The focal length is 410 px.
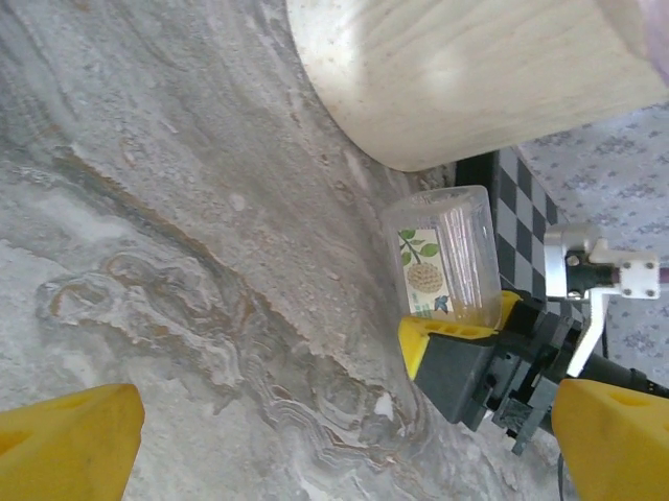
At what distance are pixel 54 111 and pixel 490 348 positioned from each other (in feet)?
0.804

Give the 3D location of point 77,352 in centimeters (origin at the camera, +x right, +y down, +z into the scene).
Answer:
(-11.1, 4.3, 17.2)

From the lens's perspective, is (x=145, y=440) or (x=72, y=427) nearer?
(x=72, y=427)

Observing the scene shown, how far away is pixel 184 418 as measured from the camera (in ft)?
0.648

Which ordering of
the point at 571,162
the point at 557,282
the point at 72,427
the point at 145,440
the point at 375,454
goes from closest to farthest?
the point at 72,427, the point at 145,440, the point at 557,282, the point at 375,454, the point at 571,162

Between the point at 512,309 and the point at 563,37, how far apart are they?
0.168 metres

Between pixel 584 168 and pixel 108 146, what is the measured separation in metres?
0.668

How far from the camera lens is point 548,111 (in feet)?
0.815

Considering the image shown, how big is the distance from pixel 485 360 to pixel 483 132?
0.500 ft

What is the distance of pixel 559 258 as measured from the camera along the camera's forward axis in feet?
0.722

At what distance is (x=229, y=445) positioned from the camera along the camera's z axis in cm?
21.1

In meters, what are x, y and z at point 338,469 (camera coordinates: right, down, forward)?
(-0.001, 0.138, 0.257)

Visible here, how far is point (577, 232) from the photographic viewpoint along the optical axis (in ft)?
0.722

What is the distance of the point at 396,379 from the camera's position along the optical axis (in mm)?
312

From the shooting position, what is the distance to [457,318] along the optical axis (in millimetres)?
256

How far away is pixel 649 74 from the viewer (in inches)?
8.18

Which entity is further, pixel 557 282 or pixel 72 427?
pixel 557 282

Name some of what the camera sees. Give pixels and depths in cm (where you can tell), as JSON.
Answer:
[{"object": "clear plastic bottle", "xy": [444, 261]}, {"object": "cream bin wall", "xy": [470, 73], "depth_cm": 23.7}]
